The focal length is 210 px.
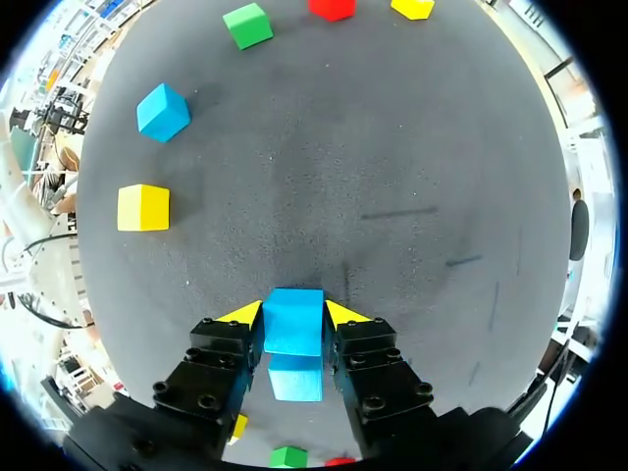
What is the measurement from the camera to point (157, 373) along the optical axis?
146mm

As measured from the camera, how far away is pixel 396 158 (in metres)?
0.112

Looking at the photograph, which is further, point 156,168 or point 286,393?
point 156,168

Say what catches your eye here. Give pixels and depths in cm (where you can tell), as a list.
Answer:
- green cube (245, 25)
- yellow cube (142, 206): 10.5 cm
- blue cube (291, 332): 9.0 cm

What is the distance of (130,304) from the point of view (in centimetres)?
14.5

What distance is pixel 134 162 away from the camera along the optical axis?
0.137 metres

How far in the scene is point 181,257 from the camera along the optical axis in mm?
133

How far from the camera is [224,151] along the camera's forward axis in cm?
12.5

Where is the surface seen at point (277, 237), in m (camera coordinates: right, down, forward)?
(-0.013, 0.006, 0.123)

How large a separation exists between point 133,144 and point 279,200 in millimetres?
158

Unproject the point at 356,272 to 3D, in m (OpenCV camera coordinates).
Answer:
(0.034, 0.026, 0.118)

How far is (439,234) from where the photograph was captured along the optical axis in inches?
4.33

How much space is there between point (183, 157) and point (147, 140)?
0.177ft

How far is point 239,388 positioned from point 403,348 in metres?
0.116

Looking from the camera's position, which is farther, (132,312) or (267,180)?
(132,312)

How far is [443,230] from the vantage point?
0.109 meters

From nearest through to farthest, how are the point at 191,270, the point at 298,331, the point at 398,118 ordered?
the point at 298,331, the point at 398,118, the point at 191,270

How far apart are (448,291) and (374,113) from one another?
0.424 ft
